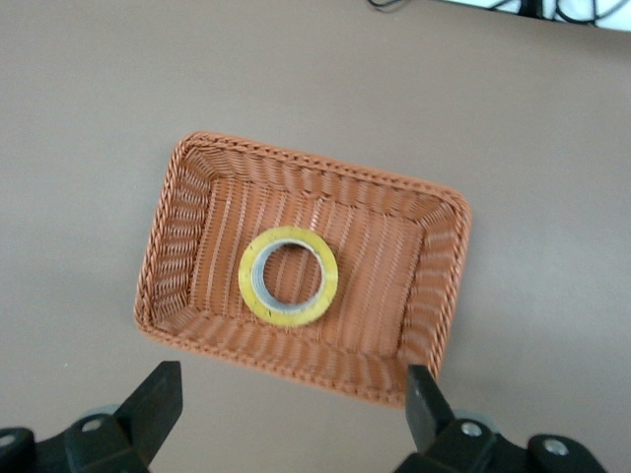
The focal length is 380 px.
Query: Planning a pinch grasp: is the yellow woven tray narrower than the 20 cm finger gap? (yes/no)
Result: No.
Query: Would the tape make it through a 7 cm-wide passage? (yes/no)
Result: No.
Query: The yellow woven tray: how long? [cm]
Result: Approximately 34.6 cm.
